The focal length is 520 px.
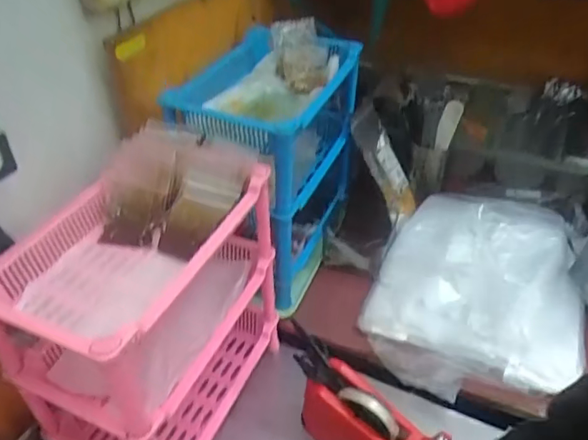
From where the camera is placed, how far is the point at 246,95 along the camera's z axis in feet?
2.774

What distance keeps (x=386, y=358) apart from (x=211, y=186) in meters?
0.378

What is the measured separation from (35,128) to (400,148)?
645 millimetres

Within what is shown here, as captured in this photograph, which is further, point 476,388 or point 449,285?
point 449,285

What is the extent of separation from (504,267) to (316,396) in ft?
1.233

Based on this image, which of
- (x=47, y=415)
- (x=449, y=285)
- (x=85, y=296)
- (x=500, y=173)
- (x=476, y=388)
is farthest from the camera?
(x=500, y=173)

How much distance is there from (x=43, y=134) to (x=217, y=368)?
16.59 inches

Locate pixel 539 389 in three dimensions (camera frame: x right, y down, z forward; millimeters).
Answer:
(336, 232, 715)

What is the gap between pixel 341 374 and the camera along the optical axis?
69.1 cm

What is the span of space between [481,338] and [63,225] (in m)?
0.587

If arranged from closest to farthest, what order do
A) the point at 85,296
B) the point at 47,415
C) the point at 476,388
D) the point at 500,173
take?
1. the point at 85,296
2. the point at 47,415
3. the point at 476,388
4. the point at 500,173

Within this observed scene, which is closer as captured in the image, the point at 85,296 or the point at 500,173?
the point at 85,296

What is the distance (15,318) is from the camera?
1.540ft

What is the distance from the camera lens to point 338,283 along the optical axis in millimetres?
874

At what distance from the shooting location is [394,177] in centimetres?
95.6

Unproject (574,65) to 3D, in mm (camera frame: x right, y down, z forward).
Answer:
(611, -337, 1130)

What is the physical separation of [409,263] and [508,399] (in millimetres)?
246

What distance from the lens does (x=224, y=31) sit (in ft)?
2.988

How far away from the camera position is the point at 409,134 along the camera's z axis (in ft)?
3.245

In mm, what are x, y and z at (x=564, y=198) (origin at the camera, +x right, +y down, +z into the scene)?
(473, -37, 910)

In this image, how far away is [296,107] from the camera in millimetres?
827

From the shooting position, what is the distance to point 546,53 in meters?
1.054

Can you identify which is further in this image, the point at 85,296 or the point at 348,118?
the point at 348,118
